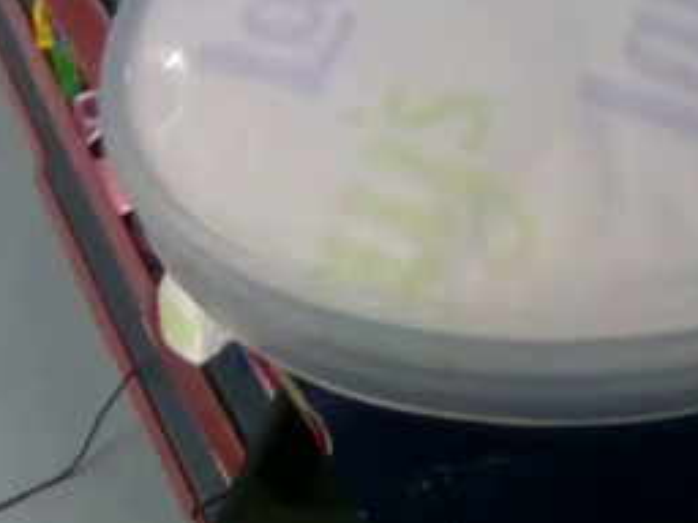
please estimate depth for the spot at pixel (173, 505)
Give it in metres. Leave out the unit.

1.25

please estimate depth for the spot at pixel (17, 412)
Give it in metres. Leave out the unit.

1.36

please estimate depth for the spot at pixel (28, 352)
Give it in metres. Leave out the unit.

1.43

please estimate depth for the spot at pixel (23, 164)
Give it in metres. Leave out the unit.

1.72

